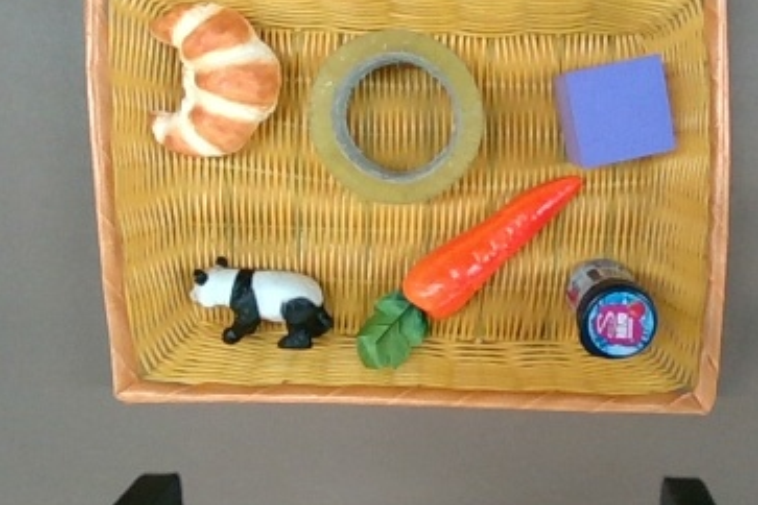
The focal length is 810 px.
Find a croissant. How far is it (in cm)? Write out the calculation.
Location: (230, 69)
Endpoints: (215, 4), (218, 155)
Apparent size = √((218 - 215)² + (155 - 4)²) = 151 px
True size ≈ 9.6 cm
Depth = focal length · true size / apparent size = 810 · 9.6 / 151 = 51.5 cm
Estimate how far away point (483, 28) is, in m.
0.551
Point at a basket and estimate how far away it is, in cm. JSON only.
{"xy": [268, 209], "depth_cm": 57.1}
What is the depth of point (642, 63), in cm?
50.2
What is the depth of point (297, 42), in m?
0.558
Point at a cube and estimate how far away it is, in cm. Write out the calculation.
Location: (617, 117)
Endpoints: (562, 123), (669, 102)
Apparent size = √((669 - 562)² + (123 - 102)²) = 109 px
True size ≈ 6.7 cm
Depth = focal length · true size / apparent size = 810 · 6.7 / 109 = 49.8 cm
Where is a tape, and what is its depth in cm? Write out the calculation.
Location: (370, 53)
Endpoints: (310, 116), (483, 116)
Apparent size = 483 - 310 = 173 px
True size ≈ 11.0 cm
Depth = focal length · true size / apparent size = 810 · 11.0 / 173 = 51.5 cm
